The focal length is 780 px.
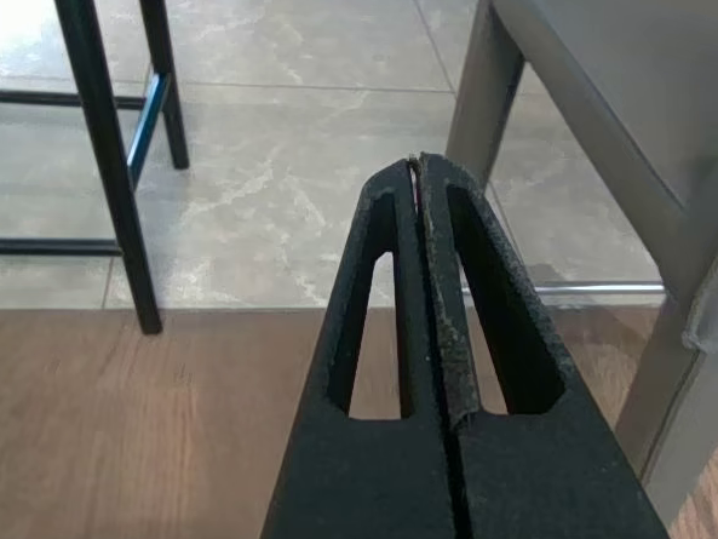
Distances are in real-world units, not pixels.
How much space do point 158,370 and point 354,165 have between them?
554 mm

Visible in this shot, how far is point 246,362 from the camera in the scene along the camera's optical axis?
40.75 inches

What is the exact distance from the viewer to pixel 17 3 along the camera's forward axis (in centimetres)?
172.7

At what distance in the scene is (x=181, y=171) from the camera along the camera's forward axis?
132.6cm

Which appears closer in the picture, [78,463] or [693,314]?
[693,314]

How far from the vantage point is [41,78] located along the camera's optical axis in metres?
1.50

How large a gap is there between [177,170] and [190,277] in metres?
0.27

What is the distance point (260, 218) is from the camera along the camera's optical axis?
1.25m

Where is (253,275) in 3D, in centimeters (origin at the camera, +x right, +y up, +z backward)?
(-15.6, -0.7, -115.2)

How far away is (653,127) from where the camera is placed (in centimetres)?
41.8

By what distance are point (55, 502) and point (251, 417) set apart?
9.42 inches

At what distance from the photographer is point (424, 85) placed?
1.63m

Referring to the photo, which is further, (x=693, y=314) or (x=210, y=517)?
(x=210, y=517)

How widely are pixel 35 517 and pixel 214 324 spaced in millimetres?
333

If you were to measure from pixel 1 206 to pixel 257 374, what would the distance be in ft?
1.69

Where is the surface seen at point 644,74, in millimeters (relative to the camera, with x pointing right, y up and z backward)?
(174, 119, -465)

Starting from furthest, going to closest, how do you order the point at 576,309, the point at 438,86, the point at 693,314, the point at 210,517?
1. the point at 438,86
2. the point at 576,309
3. the point at 210,517
4. the point at 693,314

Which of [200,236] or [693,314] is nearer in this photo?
[693,314]

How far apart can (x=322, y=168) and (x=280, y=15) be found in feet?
2.08

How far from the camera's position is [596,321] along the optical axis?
1.16m

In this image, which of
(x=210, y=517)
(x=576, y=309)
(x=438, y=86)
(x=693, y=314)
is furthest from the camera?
(x=438, y=86)

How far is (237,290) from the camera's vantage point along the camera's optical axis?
3.700ft

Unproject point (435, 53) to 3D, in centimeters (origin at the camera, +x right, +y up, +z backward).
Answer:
(17.3, 49.3, -174.2)
